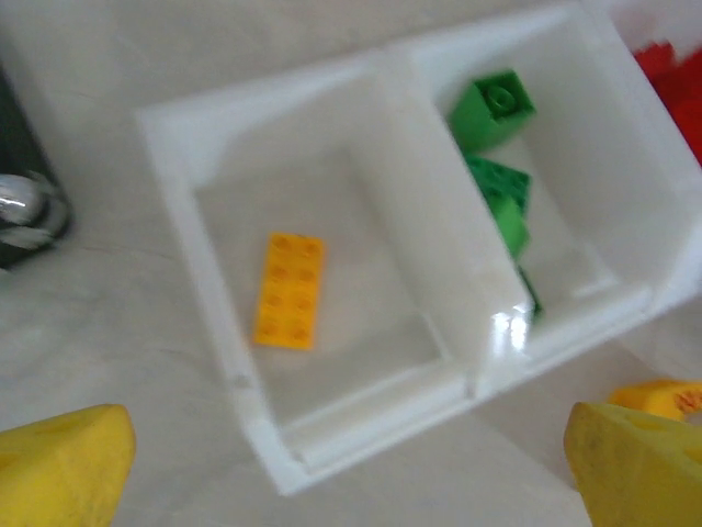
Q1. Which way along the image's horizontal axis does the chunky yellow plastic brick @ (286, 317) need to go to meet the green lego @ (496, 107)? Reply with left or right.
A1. right

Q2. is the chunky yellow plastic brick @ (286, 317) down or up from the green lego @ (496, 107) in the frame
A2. down

